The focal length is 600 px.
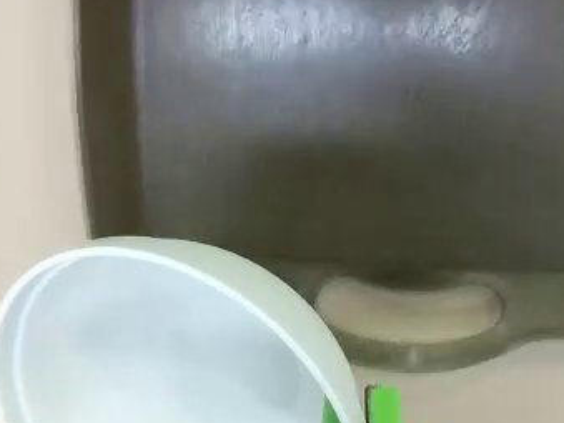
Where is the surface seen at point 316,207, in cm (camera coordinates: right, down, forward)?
(1.5, -0.2, 26.8)

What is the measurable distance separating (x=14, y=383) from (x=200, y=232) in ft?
0.43

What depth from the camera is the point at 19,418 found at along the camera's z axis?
0.544 feet

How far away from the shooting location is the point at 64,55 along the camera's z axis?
0.878 ft

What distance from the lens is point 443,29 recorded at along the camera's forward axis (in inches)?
9.23

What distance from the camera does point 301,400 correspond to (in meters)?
0.16

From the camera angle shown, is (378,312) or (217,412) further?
(378,312)

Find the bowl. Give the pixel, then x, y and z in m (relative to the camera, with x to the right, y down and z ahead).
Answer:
[165,397], at (-0.036, 0.055, 0.173)

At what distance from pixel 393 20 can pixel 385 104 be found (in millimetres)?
35

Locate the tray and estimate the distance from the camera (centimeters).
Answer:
(430, 64), 24.0 centimeters

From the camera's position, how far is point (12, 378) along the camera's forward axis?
162 mm

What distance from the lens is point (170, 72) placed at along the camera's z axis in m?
0.26

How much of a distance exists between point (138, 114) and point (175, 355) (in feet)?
0.44

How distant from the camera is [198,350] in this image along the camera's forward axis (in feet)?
0.54

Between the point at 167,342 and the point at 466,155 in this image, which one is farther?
the point at 466,155

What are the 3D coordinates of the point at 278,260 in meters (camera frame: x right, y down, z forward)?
(-0.002, 0.023, 0.280)

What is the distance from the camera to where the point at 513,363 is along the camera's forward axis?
281mm

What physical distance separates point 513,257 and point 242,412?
0.15 m
